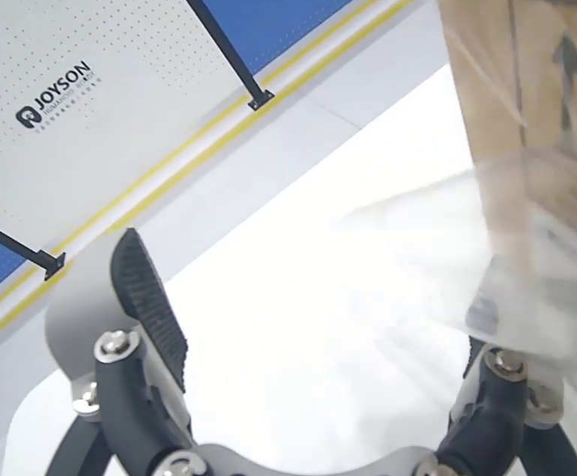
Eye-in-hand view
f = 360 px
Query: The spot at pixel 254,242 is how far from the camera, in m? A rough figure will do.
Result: about 0.29 metres
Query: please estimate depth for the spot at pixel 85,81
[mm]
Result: about 1656 millimetres
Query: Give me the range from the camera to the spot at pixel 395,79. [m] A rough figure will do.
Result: about 1.45 metres
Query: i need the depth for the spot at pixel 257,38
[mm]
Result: about 1840 millimetres
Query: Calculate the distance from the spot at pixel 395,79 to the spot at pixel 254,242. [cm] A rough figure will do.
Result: about 141 centimetres
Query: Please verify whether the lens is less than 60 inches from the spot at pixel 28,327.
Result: no
